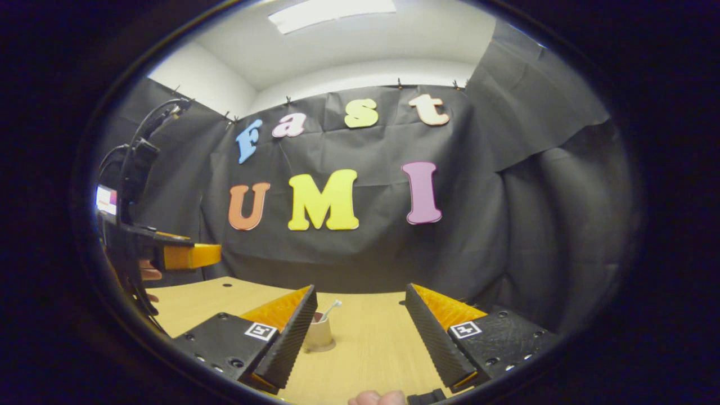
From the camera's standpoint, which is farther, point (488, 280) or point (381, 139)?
point (381, 139)

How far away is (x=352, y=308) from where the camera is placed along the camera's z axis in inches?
22.90

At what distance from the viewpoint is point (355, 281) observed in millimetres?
735

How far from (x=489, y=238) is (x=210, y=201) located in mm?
1660

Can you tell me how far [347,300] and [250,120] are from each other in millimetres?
1733

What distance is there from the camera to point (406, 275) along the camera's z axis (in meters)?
0.71

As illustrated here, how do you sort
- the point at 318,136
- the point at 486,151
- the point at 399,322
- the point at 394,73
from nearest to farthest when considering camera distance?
the point at 399,322 → the point at 486,151 → the point at 318,136 → the point at 394,73

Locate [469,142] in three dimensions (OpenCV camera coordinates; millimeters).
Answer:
(567, -390, 780)

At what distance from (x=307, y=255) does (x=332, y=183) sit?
40.5 cm

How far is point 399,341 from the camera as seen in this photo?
13.48 inches

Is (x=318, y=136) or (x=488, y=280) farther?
(x=318, y=136)

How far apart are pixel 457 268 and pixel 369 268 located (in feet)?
1.25

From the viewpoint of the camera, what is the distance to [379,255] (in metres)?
0.73

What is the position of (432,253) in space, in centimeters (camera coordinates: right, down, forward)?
(29.8, 22.0, 70.1)

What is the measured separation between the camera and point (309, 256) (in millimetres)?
770

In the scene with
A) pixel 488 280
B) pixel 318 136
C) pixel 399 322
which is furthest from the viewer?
pixel 318 136

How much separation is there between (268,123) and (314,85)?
104.2cm

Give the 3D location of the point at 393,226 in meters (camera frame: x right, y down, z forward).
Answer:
(0.128, 0.088, 0.732)

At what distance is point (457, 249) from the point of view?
2.213ft

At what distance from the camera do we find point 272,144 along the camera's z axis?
105.2 centimetres

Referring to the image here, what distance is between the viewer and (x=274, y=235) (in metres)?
0.83

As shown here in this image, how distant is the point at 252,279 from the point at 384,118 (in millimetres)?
1286

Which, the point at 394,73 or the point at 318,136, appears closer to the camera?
the point at 318,136
